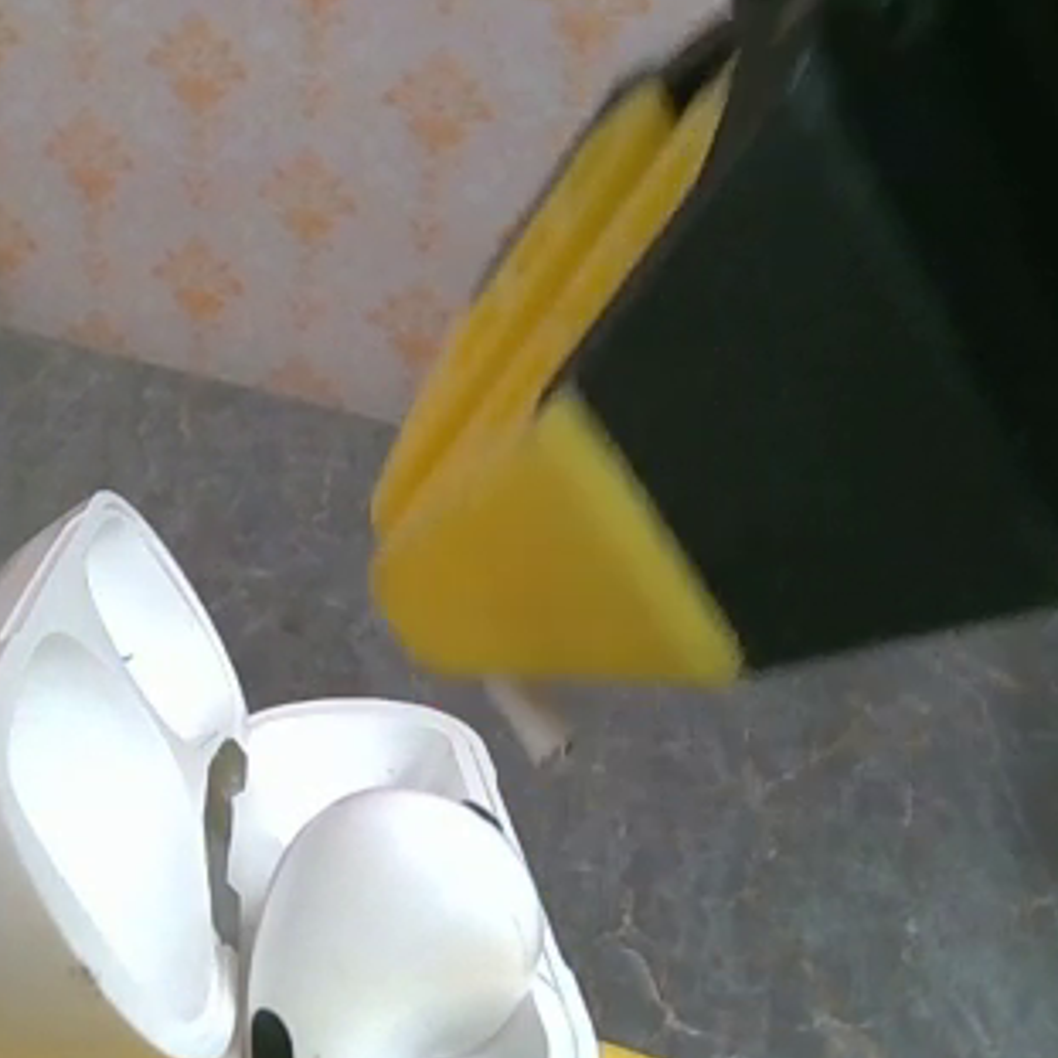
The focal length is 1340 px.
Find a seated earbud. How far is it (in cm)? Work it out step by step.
Pixel: (399, 940)
Edge pixels: (256, 932), (526, 1000)
Size in pixels = √((526 - 256)² + (1000 - 932)²) = 278 px
True size ≈ 1.4 cm
Depth = focal length · true size / size in pixels = 1340 · 1.4 / 278 = 6.7 cm
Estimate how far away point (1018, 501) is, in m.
0.125
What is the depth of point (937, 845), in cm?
49.4
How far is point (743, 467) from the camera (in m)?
0.124
